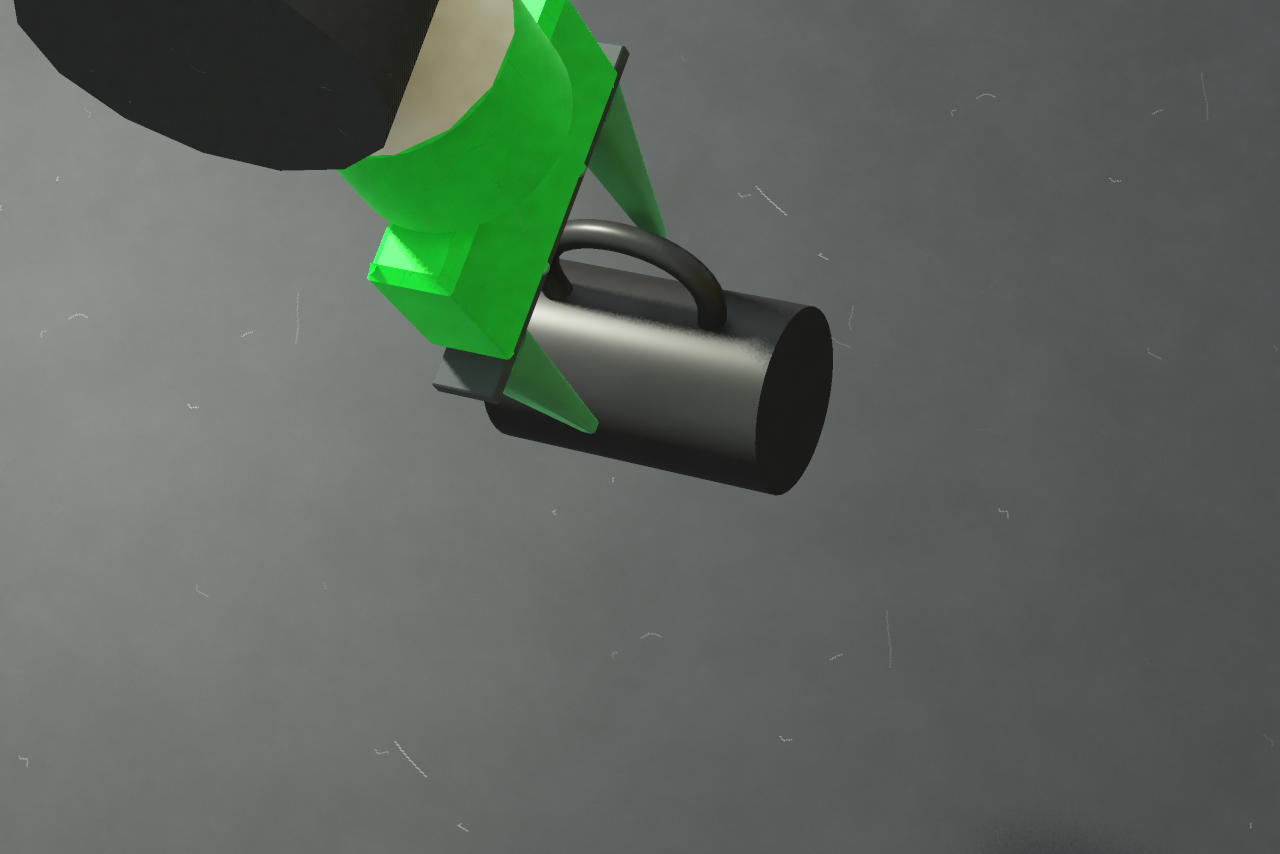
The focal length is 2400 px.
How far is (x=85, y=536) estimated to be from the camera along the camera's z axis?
3.627ft

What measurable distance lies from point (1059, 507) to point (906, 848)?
0.568 feet

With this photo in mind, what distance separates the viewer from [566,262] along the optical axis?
2.805 ft

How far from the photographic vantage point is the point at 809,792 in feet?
3.421

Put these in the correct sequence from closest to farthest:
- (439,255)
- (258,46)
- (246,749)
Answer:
1. (258,46)
2. (439,255)
3. (246,749)

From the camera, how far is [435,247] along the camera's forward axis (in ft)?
2.228

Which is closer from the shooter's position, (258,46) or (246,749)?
(258,46)

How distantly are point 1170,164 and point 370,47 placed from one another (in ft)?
2.250

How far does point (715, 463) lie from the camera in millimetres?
814

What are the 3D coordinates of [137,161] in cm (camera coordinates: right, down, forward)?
(-24.7, -13.1, 118.2)

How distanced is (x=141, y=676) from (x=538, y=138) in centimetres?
49.8

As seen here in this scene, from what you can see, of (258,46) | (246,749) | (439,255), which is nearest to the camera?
(258,46)

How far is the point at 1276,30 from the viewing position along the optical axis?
1.182 m

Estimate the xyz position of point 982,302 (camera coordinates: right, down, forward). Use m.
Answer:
(0.161, -0.059, 1.131)

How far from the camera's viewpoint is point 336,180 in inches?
46.18

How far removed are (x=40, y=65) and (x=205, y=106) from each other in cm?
65.7

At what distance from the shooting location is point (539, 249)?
71.8 centimetres

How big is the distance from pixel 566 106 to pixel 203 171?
1.777 ft

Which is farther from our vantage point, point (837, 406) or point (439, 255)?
point (837, 406)

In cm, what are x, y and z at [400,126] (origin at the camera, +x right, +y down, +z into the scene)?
(-6.2, -7.8, 62.3)

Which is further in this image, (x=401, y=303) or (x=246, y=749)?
(x=246, y=749)

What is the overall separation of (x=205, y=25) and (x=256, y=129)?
0.046 metres

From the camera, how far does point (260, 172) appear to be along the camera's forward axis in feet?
3.861
